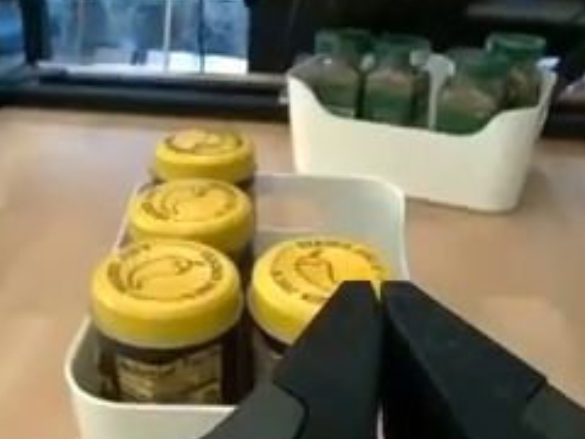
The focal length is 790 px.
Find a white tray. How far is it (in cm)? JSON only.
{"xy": [449, 169], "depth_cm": 58.1}
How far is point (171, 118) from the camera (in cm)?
77.2
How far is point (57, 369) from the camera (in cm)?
39.5
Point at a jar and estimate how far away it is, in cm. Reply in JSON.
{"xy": [166, 303], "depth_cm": 24.4}
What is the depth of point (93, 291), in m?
0.25
